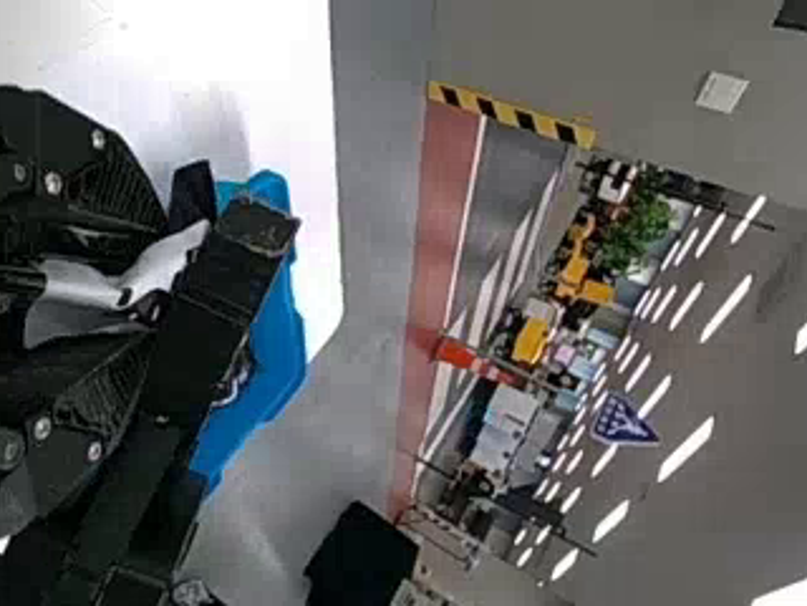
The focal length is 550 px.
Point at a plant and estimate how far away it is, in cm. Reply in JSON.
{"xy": [641, 225], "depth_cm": 944.6}
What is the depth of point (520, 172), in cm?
502.1
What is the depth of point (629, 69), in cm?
206.9
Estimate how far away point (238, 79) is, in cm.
47.2
